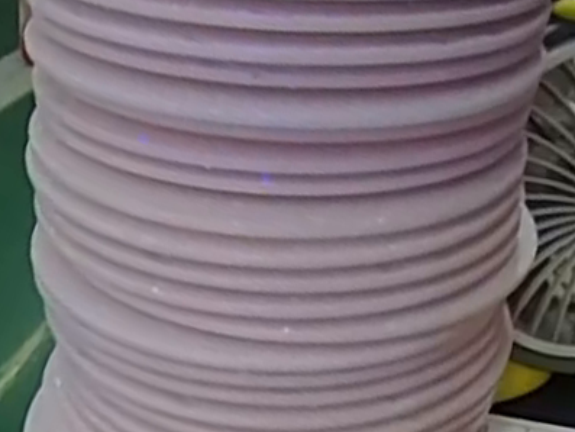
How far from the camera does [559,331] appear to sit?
2.070 feet

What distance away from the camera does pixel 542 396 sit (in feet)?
1.88

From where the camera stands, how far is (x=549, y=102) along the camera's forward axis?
1.729 feet

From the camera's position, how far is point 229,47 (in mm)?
396

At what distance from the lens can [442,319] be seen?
0.40 meters

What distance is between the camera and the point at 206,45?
39.9cm

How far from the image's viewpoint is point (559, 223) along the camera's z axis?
537mm
